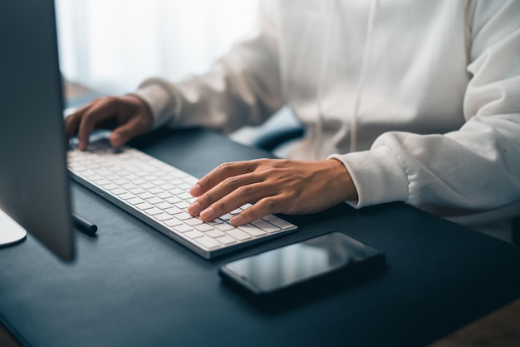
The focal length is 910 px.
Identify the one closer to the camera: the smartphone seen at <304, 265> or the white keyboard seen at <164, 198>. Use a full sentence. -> For the smartphone seen at <304, 265> versus the white keyboard seen at <164, 198>, closer to the camera is the smartphone.
